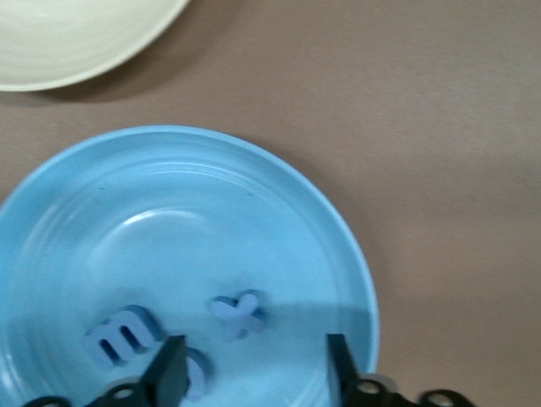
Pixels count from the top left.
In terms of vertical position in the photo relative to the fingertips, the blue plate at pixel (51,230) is further up.
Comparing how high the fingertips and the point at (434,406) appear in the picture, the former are higher.
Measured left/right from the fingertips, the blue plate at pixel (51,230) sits 10.5 cm left.
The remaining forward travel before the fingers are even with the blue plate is 3.5 cm.
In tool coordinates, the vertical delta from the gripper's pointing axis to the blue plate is 4.7 cm up.
